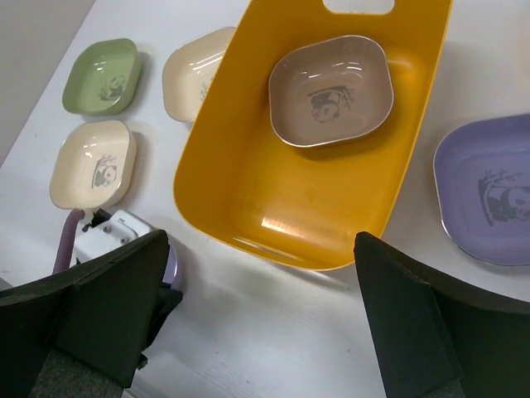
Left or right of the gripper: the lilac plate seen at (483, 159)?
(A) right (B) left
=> (A) right
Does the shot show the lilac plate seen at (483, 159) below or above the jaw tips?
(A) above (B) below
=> (A) above
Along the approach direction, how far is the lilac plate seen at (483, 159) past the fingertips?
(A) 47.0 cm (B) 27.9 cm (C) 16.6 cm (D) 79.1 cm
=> (C) 16.6 cm
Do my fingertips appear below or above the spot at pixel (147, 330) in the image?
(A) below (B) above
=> (B) above
